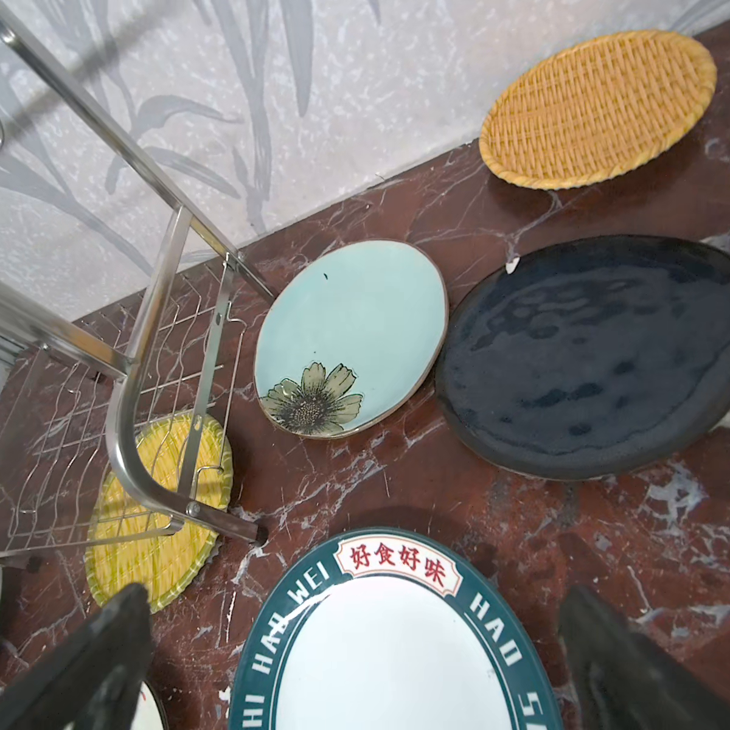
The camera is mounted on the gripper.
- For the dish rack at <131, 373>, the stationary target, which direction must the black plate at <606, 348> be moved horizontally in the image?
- Left
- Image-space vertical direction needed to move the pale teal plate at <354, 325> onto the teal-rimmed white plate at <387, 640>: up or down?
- Down
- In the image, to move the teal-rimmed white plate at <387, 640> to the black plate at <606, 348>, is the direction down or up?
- Up
